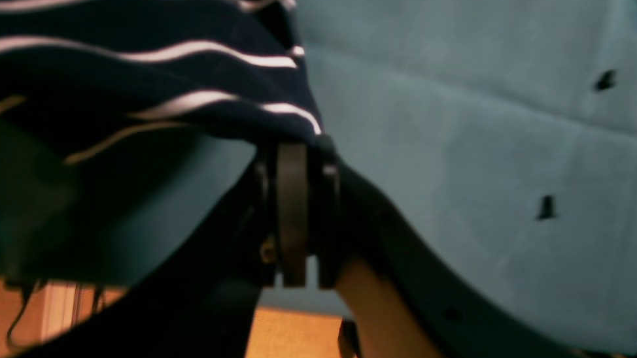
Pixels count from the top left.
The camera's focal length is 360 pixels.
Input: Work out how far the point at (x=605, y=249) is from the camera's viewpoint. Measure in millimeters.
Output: Around 287 millimeters.
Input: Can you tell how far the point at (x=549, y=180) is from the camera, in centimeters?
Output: About 26.8 centimeters.
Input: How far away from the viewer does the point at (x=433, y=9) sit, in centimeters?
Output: 23.4 centimeters, roughly.
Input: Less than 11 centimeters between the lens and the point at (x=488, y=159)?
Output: No
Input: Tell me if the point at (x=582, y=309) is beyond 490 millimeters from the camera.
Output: No
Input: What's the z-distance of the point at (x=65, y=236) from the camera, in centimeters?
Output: The point at (x=65, y=236) sits about 19.1 centimeters away.
